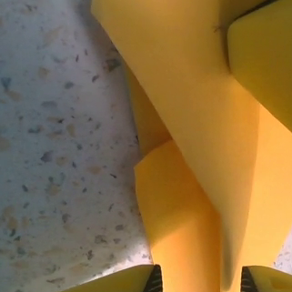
the orange paper at (196,71) up/down from approach axis (gripper frame)	49 millimeters up
forward gap from the fingertips along the gripper's axis to the orange paper at (196,71)	27 millimeters
